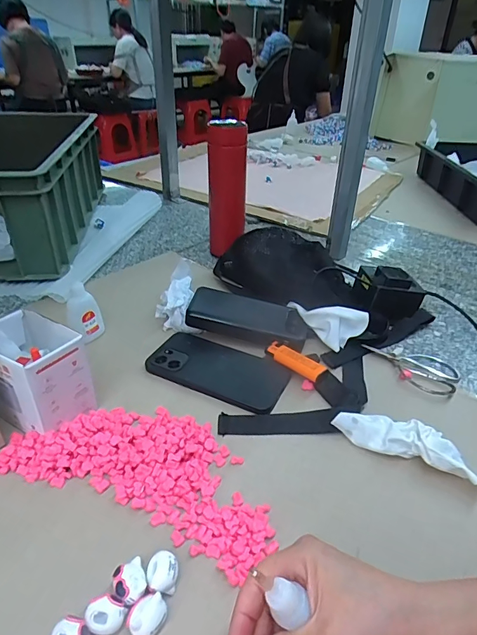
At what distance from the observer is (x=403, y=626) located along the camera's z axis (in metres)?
0.226

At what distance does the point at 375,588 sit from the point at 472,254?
2.460ft

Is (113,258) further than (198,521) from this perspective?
Yes

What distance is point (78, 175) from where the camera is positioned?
0.857 metres

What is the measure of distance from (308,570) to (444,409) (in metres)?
0.286

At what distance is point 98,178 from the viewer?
103.7 cm

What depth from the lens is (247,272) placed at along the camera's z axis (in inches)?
26.45

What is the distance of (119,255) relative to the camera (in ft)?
2.503

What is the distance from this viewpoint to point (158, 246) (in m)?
0.807

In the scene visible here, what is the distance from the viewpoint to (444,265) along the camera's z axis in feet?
2.564

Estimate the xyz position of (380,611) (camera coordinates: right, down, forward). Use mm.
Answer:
(78, 163, 230)

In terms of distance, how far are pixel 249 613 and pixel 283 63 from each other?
2620 mm

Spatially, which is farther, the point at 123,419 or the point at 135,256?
the point at 135,256

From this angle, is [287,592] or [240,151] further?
[240,151]

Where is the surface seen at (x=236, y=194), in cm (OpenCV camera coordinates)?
(-0.4, -21.4, 72.2)

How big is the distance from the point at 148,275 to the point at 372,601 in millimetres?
585

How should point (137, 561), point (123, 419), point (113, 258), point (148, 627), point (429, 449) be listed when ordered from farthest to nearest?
point (113, 258) → point (123, 419) → point (429, 449) → point (137, 561) → point (148, 627)

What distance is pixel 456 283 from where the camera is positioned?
72.1cm

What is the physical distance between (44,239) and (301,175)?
861 mm

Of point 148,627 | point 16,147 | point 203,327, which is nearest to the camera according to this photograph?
point 148,627

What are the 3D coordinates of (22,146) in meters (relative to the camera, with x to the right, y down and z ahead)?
(-0.587, -0.465, 1.133)

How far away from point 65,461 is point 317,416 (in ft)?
0.816

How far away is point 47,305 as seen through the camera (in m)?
0.618
